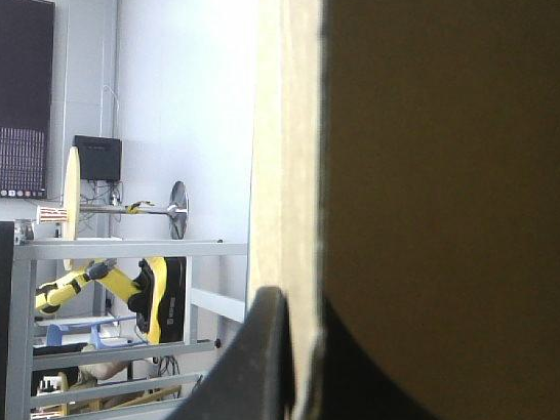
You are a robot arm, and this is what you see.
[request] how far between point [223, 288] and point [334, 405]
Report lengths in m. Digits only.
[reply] 2.83
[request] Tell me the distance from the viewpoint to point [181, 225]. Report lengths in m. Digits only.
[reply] 3.43
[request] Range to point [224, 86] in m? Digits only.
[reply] 2.92
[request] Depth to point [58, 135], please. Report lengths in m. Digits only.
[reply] 4.60
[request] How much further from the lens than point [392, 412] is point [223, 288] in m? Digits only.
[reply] 2.79
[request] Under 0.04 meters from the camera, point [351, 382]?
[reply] no
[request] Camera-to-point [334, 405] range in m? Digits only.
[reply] 0.07
